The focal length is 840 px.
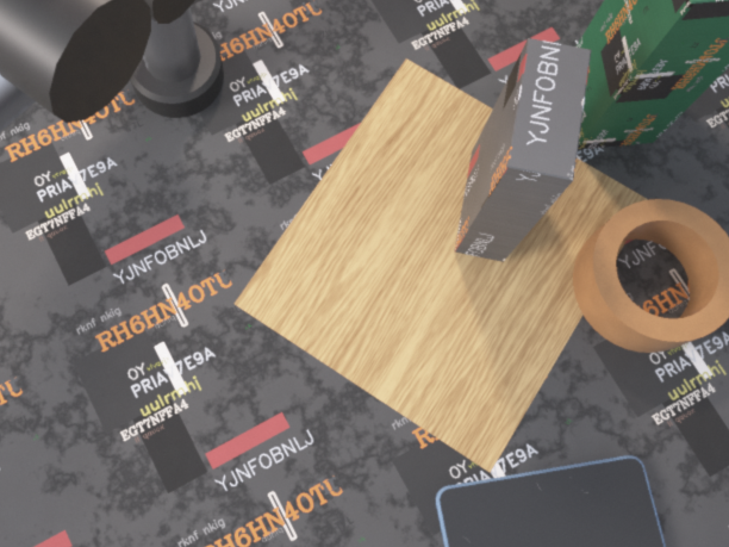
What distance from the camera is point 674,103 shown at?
0.648 metres

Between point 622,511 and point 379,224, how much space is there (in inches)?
11.13

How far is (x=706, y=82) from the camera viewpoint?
621mm

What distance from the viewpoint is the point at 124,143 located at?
2.264 feet

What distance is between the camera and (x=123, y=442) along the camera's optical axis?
2.060 ft

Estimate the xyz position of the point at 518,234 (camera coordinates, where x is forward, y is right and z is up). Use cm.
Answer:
(61.8, 11.1, 2.9)

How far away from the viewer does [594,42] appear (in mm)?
653

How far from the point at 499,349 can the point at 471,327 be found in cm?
2.8

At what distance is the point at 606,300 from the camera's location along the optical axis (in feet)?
2.082

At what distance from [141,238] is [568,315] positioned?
0.348m

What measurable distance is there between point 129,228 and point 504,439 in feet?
1.115

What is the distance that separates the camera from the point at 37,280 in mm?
655

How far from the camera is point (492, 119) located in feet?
2.039

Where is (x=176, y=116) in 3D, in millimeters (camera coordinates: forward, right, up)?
(692, -157, 132)

